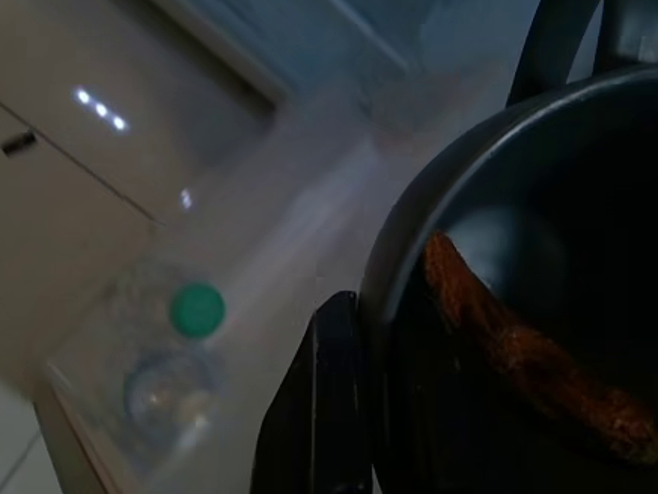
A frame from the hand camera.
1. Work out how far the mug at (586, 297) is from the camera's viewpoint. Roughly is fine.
roughly 0.16 m
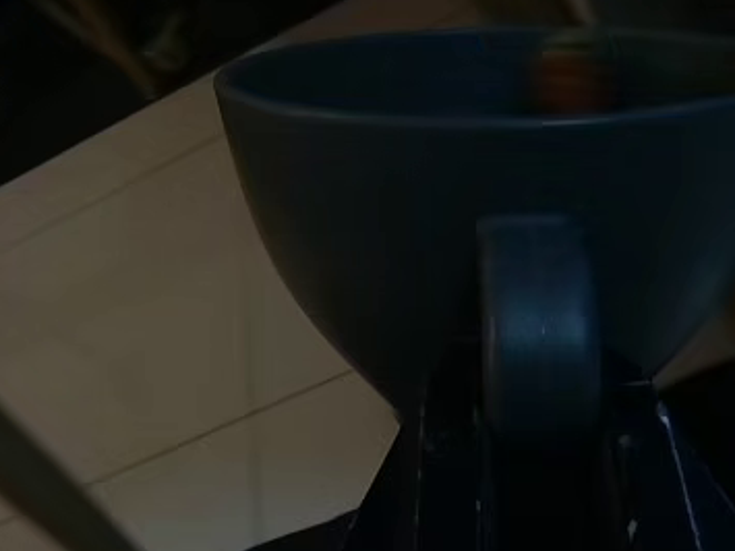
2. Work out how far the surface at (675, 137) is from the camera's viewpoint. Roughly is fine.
roughly 0.10 m
